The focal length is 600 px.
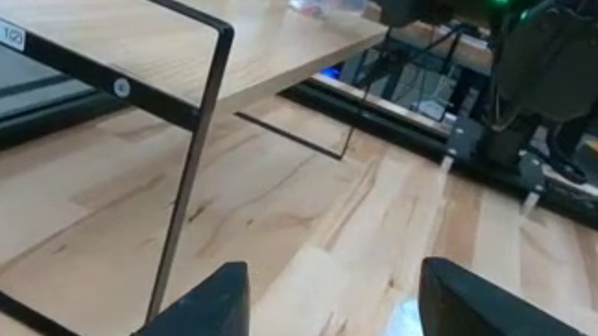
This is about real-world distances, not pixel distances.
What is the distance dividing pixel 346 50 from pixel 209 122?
0.762ft

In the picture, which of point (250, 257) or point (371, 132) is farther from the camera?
point (371, 132)

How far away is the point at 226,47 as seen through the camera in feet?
0.75

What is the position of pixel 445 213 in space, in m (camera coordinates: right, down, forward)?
(0.149, 0.046, 0.615)

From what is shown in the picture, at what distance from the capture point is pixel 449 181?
69.9cm

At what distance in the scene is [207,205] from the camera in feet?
1.54

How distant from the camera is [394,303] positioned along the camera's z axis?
0.43 meters

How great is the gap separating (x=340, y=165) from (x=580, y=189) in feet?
1.10

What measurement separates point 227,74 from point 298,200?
0.26m

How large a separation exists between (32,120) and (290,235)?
0.23 m

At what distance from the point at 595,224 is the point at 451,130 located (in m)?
0.21

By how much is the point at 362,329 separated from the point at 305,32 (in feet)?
0.71

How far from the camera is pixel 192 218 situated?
0.45m

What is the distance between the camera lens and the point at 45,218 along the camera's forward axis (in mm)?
385

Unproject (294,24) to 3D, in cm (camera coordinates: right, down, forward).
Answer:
(-0.4, -10.8, 45.6)

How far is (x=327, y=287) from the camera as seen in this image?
422mm

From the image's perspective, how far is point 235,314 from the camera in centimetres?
8.4

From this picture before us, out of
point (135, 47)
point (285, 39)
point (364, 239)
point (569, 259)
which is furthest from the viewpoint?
point (569, 259)

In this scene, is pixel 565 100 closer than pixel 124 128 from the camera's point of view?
Yes

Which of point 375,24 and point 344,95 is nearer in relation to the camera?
point 375,24

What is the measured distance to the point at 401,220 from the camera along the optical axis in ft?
1.84

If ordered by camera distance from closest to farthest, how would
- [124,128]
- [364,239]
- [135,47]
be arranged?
1. [135,47]
2. [364,239]
3. [124,128]

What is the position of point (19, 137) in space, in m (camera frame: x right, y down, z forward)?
(-0.219, -0.024, 0.460)
